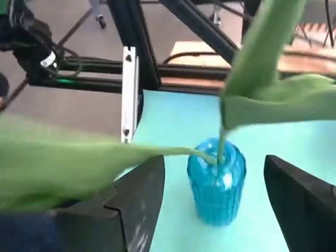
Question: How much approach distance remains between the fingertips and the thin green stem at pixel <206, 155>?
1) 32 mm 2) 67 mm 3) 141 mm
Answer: 2) 67 mm

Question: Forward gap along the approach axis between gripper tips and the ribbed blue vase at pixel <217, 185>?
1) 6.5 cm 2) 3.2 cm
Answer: 1) 6.5 cm

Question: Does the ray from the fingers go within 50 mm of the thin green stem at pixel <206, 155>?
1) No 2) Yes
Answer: 2) Yes

